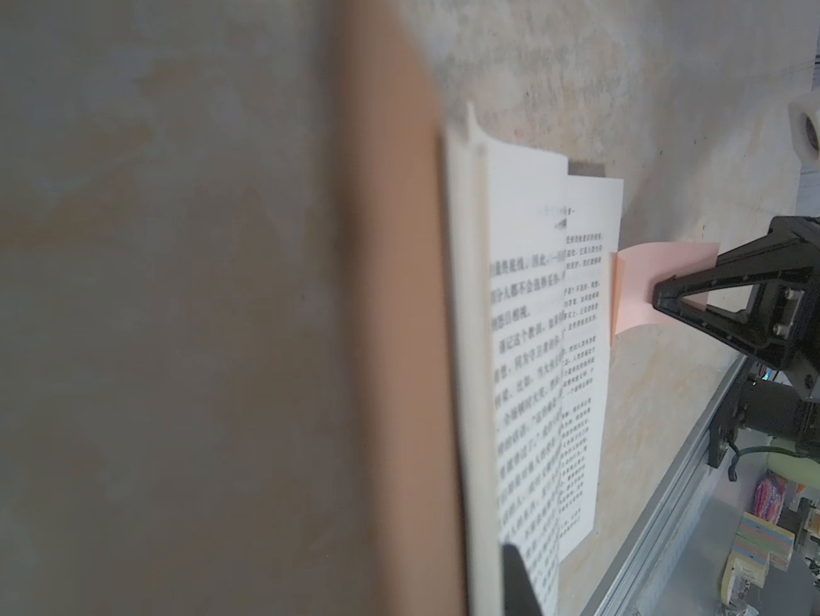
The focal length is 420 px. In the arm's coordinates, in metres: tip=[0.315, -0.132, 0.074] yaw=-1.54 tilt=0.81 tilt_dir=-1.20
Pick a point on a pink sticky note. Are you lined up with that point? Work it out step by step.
Pink sticky note: pixel (648, 281)
Going straight down, the gripper lands at: (330, 440)
Gap right in the image ~ 0.183 m
Gap up in the image ~ 0.028 m
Image right, in the arm's axes = (cos(yaw), sin(yaw)) = (cos(-1.54), sin(-1.54)) = (0.031, -1.000)
Image up, in the arm's axes = (-sin(yaw), cos(yaw)) = (1.000, 0.031)
Move = gap right * image right + gap up * image up = 0.183 * (0.031, -1.000) + 0.028 * (1.000, 0.031) = (0.034, -0.182) m
Goal = tip + move = (0.315, -0.132) + (0.034, -0.182) = (0.349, -0.314) m
Length of the move = sqrt(0.034**2 + (-0.182)**2) = 0.185 m
Lined up (within 0.02 m)? 0.185 >= 0.02, so no
